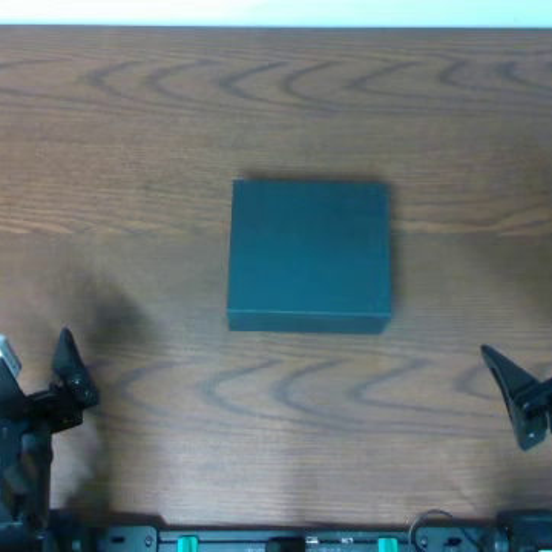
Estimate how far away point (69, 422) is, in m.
0.703
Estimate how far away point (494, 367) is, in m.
0.540
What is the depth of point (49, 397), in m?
0.666
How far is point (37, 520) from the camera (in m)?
0.617
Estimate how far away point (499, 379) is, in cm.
53.5
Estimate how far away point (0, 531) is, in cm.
58.1
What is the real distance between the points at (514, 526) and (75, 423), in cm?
44.8
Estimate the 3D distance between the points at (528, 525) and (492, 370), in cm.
24.6
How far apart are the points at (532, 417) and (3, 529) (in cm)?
42.8
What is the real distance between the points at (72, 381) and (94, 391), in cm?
3.1
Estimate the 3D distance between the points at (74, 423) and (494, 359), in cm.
41.7
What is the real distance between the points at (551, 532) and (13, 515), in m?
0.500
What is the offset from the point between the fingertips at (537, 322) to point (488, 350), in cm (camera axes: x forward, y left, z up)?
-1.9, 4.5, -2.0
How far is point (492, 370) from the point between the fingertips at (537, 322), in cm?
5.6
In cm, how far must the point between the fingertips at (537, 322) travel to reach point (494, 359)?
6.1
